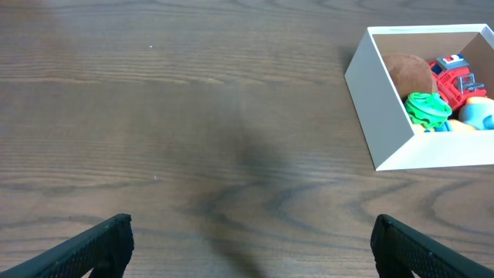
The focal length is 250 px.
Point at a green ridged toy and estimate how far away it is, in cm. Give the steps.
Location: (429, 111)
Endpoints: (428, 93), (428, 127)
Size in the image = 127 − 93 = 34 px
Actual size ≈ 4.4 cm
Depth = focal length × actual size ÷ size in the image = 250 × 4.4 ÷ 34 = 32.4 cm
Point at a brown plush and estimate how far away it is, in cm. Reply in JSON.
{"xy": [411, 72], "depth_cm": 34.2}
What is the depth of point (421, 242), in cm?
7.2
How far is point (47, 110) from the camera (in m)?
0.41
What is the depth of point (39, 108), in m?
0.41
